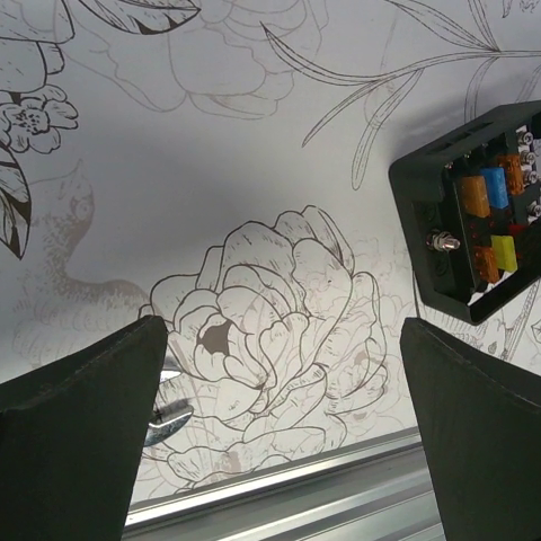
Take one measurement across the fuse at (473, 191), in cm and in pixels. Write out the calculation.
True span ≈ 1.8 cm
Endpoints: (471, 176), (476, 215)
Span in pixels = √((476 − 471)² + (215 − 176)²) = 39 px
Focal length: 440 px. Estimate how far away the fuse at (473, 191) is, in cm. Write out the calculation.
Depth = focal length × true span ÷ span in pixels = 440 × 1.8 ÷ 39 = 20.3 cm
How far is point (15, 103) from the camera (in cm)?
13.8
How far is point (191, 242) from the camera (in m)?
0.175
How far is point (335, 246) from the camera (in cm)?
20.7
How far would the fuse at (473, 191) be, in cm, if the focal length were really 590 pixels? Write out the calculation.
Depth = focal length × true span ÷ span in pixels = 590 × 1.8 ÷ 39 = 27.2 cm
